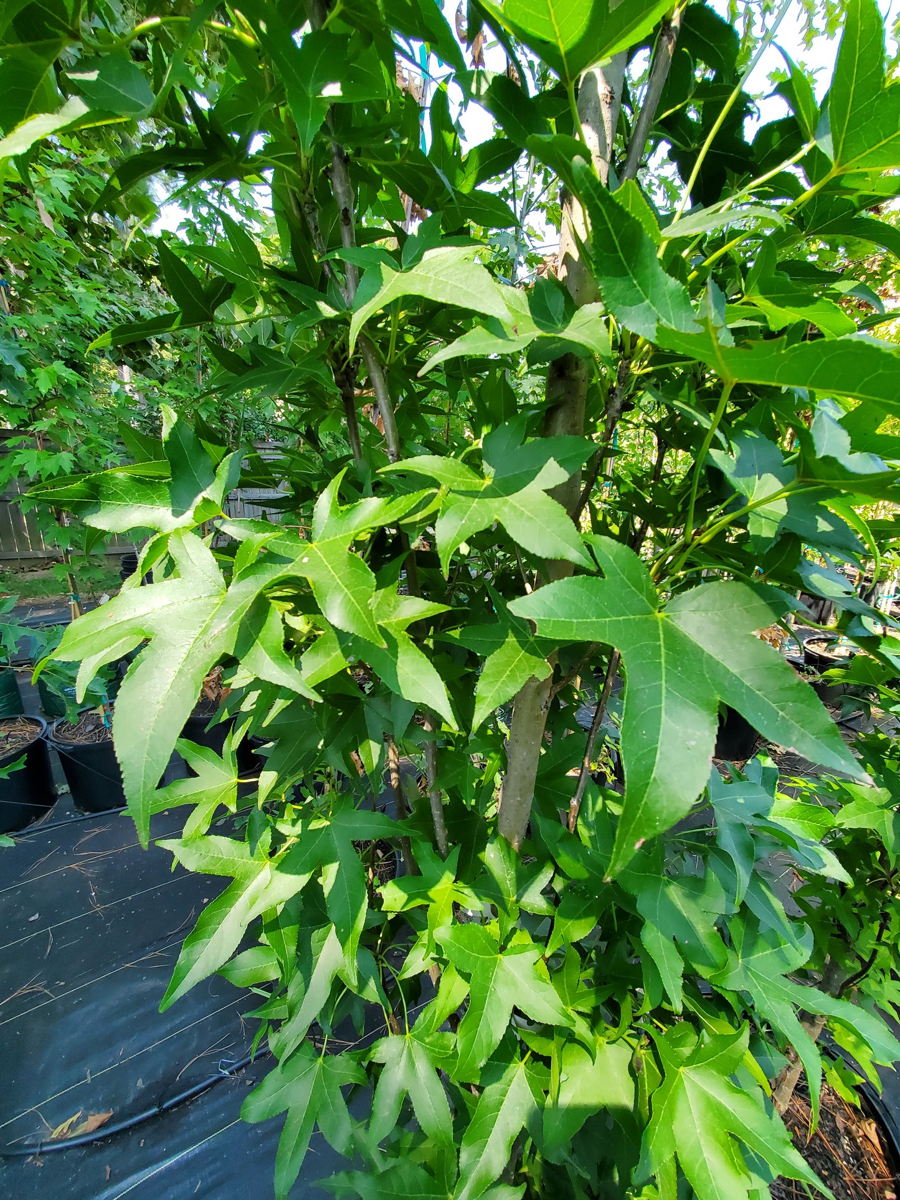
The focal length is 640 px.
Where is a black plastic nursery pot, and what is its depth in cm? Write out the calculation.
Location: (89, 763)
Edges: (78, 719), (106, 810)
Apparent size = sqrt((106 - 78)^2 + (810 - 719)^2) = 95 px
Real size: about 27.8 cm
Distance from the camera = focal length * real size / apparent size = 640 * 27.8 / 95 = 187.3 cm
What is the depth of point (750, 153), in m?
0.518
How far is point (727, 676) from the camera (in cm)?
35.7
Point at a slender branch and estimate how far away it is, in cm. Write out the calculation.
Location: (593, 739)
Edges: (569, 831), (617, 651)
Apparent size = sqrt((617 - 569)^2 + (831 - 651)^2) = 186 px
Real size: about 16.5 cm
Distance from the camera = focal length * real size / apparent size = 640 * 16.5 / 186 = 56.8 cm
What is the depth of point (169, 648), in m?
0.381
